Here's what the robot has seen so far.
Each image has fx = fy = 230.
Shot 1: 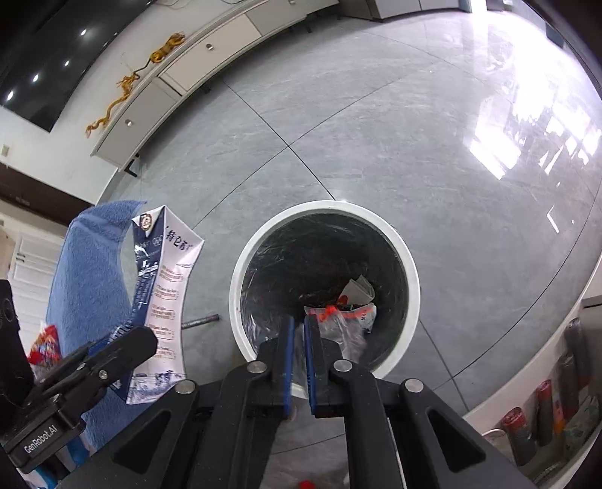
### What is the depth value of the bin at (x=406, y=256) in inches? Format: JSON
{"estimate_in": 9.6}

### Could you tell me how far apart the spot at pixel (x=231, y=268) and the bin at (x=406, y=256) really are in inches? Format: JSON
{"estimate_in": 21.4}

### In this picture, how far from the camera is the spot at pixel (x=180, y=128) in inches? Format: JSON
{"estimate_in": 44.2}

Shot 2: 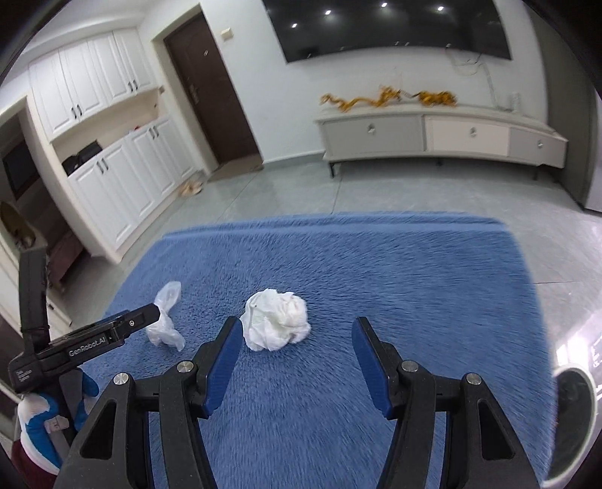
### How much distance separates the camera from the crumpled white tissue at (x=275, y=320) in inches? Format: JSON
{"estimate_in": 6.9}

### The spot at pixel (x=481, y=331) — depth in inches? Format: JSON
{"estimate_in": 5.3}

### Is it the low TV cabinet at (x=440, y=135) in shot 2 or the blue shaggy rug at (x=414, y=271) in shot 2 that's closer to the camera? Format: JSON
{"estimate": "blue shaggy rug"}

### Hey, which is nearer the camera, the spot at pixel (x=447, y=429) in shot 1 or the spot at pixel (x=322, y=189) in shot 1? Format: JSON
{"estimate": "spot at pixel (x=447, y=429) in shot 1"}

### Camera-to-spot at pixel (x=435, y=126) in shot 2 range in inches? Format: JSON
{"estimate_in": 38.4}

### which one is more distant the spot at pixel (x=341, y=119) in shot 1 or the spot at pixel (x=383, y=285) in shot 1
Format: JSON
{"estimate": "spot at pixel (x=341, y=119) in shot 1"}

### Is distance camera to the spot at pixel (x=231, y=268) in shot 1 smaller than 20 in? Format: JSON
{"estimate": false}

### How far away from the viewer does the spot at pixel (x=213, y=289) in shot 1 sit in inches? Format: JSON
{"estimate_in": 27.1}

